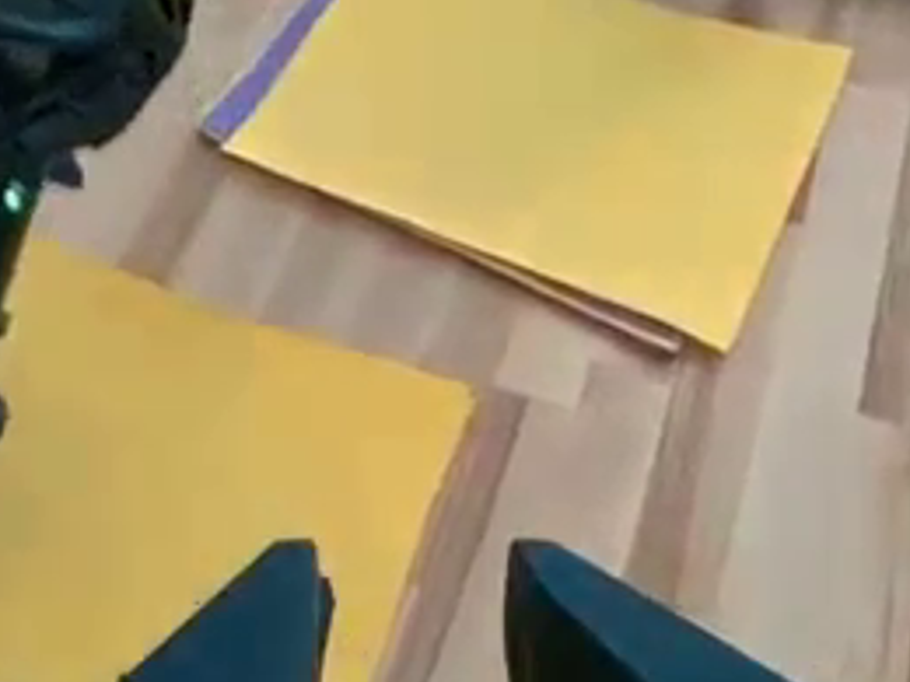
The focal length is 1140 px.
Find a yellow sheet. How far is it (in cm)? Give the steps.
Pixel: (572, 127)
Endpoints: (322, 16), (790, 202)
Span in pixels = sqrt((790 - 322)^2 + (202 - 16)^2) = 504 px
Actual span ≈ 31.2 cm
Depth = focal length * actual span / span in pixels = 1140 * 31.2 / 504 = 70.6 cm
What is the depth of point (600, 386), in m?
0.59
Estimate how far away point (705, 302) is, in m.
0.61
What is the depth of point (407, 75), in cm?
70.4
